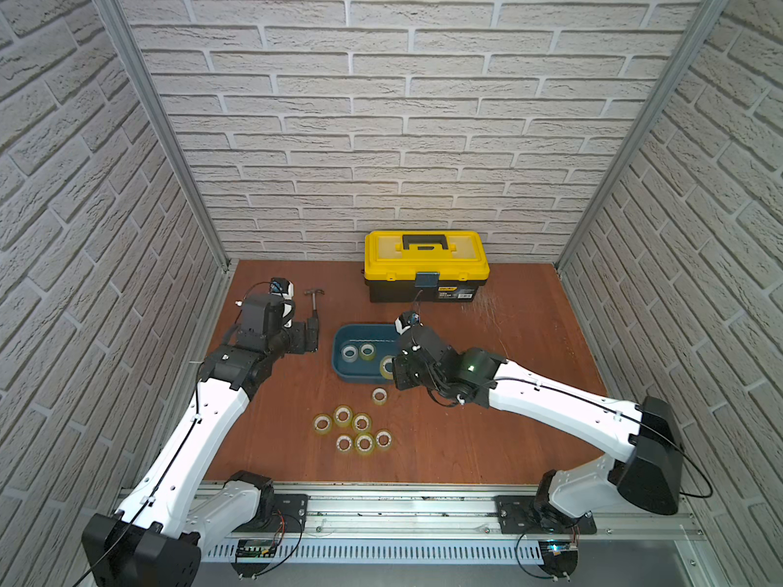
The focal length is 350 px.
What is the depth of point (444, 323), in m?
1.087
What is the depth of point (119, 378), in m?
0.763
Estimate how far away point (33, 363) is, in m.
0.567
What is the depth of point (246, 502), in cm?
60.9
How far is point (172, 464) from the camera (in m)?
0.421
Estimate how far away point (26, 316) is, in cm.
55.1
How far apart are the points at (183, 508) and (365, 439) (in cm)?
48.7
